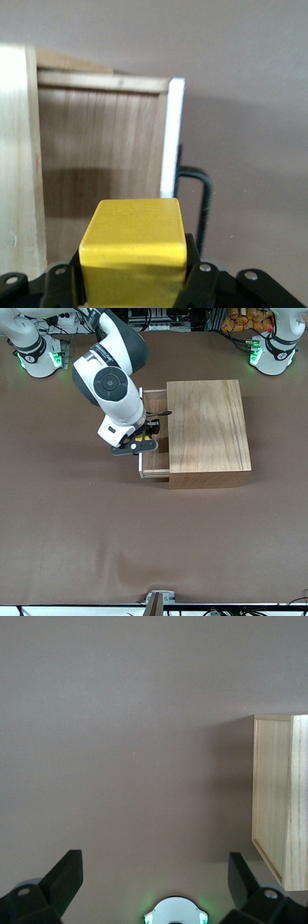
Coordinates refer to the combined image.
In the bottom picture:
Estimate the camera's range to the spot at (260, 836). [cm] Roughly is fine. 61 centimetres.
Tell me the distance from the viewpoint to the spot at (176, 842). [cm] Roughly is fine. 69 centimetres or so.
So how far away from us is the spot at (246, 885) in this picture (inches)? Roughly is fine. Roughly 4 inches.
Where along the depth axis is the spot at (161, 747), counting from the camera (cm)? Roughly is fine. The camera is 64 centimetres from the spot at (161, 747).
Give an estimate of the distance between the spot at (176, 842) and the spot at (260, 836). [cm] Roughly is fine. ~23 centimetres
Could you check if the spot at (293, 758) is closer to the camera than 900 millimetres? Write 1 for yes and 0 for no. 1
